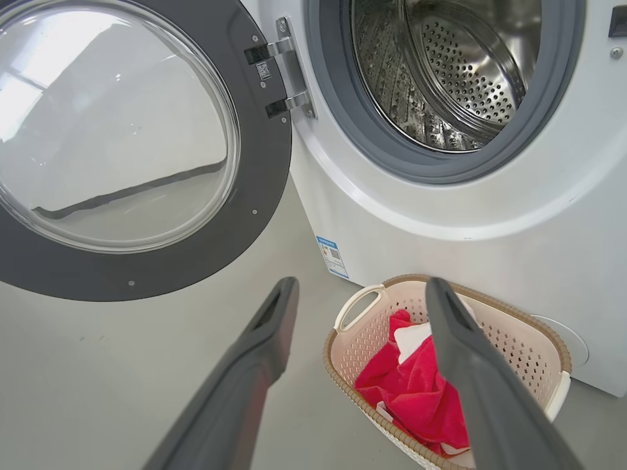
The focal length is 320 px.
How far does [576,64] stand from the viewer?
0.846 feet

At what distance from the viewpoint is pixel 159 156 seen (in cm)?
47.1

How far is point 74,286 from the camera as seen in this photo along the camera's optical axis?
1.497 feet

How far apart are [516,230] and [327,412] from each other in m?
0.415

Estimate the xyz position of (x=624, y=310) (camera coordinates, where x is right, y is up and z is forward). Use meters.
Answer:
(0.345, -0.082, 0.308)

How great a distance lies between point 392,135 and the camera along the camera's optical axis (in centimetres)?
52.4

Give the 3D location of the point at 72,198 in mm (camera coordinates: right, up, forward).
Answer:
(-302, 44, 438)

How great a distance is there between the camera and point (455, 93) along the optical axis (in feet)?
2.228

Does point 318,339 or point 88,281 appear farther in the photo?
point 318,339

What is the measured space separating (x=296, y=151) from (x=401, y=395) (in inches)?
17.35

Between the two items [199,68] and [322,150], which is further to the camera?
[322,150]

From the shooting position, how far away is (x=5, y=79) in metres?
0.372

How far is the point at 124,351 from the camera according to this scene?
83.5 centimetres

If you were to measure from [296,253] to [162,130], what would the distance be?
560 millimetres

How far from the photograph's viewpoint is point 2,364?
95.0 centimetres

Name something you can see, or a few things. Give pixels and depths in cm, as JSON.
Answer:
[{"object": "basket", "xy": [516, 326], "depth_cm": 40.8}]

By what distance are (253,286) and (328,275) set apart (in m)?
0.216

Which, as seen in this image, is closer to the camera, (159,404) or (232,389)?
(232,389)
